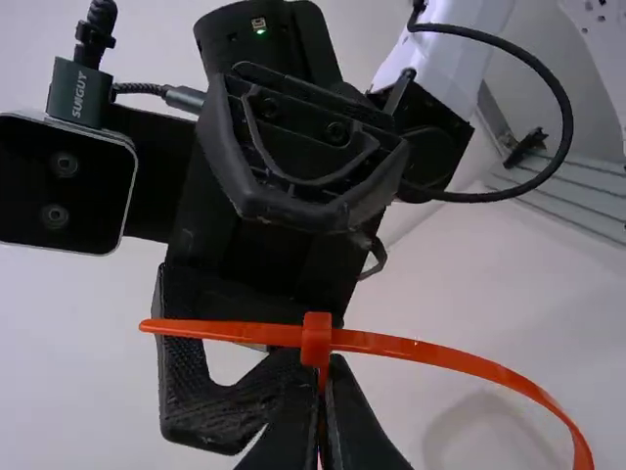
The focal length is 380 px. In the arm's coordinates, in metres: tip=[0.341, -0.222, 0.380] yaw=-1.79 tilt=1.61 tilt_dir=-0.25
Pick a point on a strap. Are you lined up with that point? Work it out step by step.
Strap: pixel (309, 338)
Spot straight below the gripper: (323, 377)
Gap right in the picture ≈ 0.010 m (as if seen from straight overhead; perspective puts the point's pixel left of the landing spot)
Gap up in the picture ≈ -0.008 m (as if seen from straight overhead; perspective puts the point's pixel above the landing spot)
Picture right, in the arm's axes = (cos(yaw), sin(yaw)) = (cos(-1.79), sin(-1.79)) = (-0.217, -0.976)
Picture up, in the arm's axes = (-sin(yaw), cos(yaw)) = (0.976, -0.217)
Move = gap right × picture right + gap up × picture up = 0.010 × (-0.217, -0.976) + (-0.008) × (0.976, -0.217) = (-0.010, -0.008) m
New position = tip + move = (0.341, -0.222) + (-0.010, -0.008) = (0.331, -0.230) m
Length of the move = √((-0.010)² + (-0.008)²) = 0.013 m
Lined up (within 0.02 m)? 0.013 < 0.02, so yes
